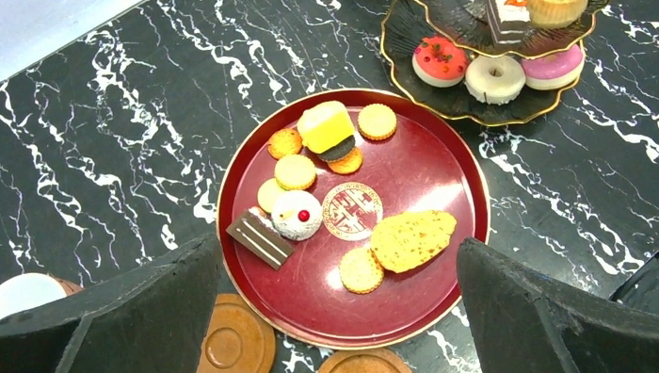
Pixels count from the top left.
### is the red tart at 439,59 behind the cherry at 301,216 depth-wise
yes

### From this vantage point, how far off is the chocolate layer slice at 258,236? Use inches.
17.2in

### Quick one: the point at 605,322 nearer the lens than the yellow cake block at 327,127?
yes

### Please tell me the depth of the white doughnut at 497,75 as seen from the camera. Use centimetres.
48.9cm

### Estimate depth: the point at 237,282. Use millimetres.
429mm

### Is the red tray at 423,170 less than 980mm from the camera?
yes

